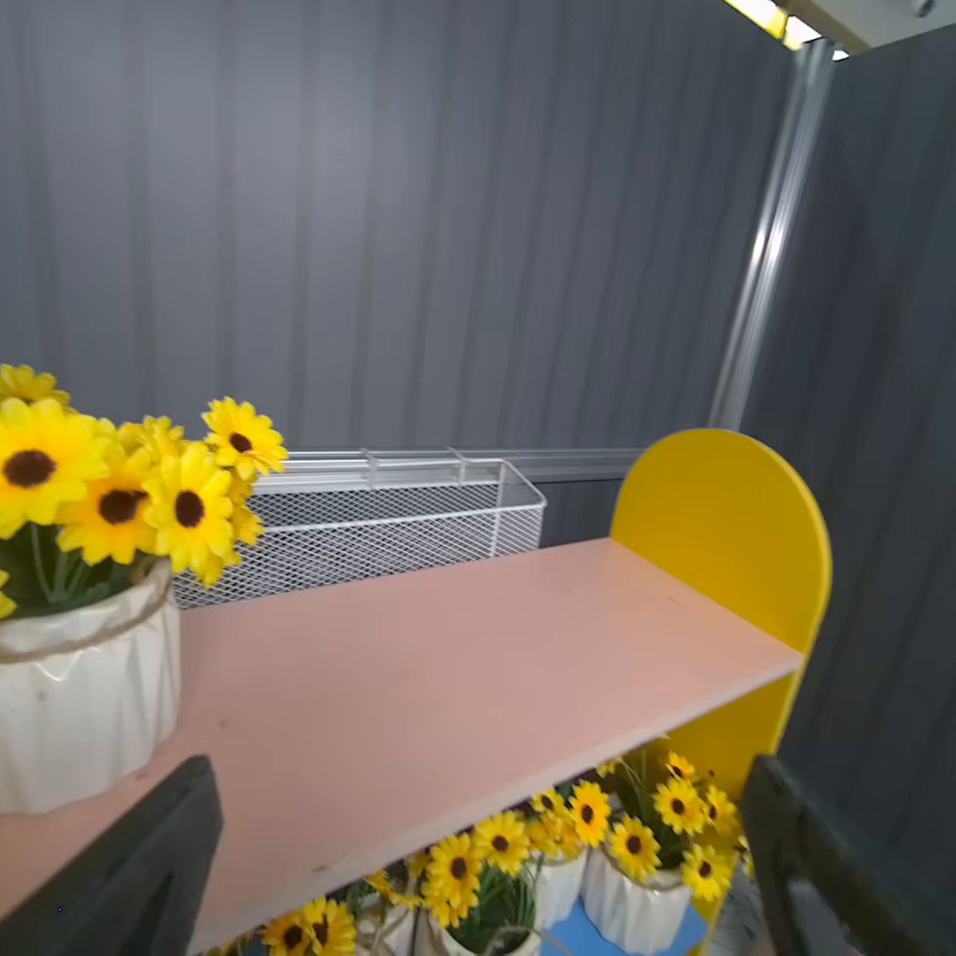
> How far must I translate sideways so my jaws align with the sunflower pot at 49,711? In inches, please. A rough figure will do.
left: 6
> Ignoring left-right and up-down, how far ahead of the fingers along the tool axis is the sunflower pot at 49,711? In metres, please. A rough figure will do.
0.08
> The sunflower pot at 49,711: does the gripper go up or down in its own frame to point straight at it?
down
